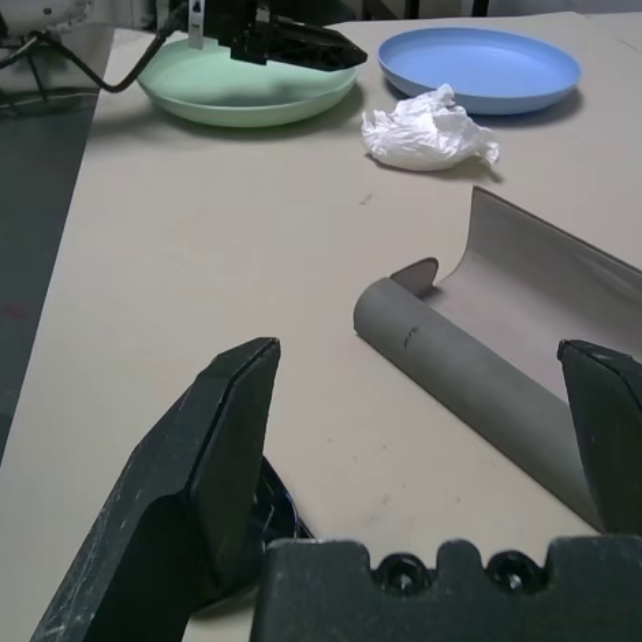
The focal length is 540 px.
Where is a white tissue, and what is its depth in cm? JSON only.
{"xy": [429, 135], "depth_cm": 37.3}
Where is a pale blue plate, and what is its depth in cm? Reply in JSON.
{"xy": [499, 71], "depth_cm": 53.6}
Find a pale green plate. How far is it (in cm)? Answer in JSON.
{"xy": [204, 88], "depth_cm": 47.6}
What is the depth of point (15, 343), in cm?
127.3
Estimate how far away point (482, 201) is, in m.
0.279
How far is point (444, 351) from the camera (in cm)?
23.0
